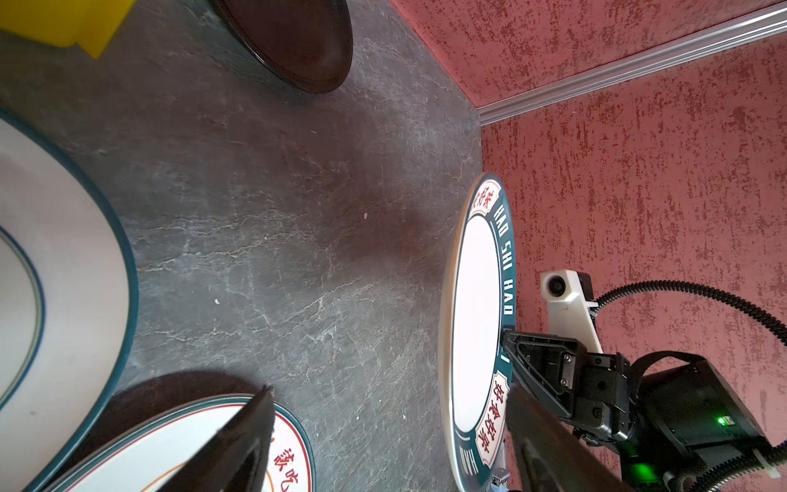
**Question:** Is the yellow plastic bin near x=61, y=23 to be moved right or left in the image to line up with the gripper, which stays still?
**Answer:** right

**Question:** Horizontally in the frame, is the white plate near x=61, y=222 to the right or left of the hand?
**Answer:** left

**Question:** which way does the white plate near x=61, y=222 move in the image to get to the yellow plastic bin near x=61, y=23, up or down?
**Answer:** up

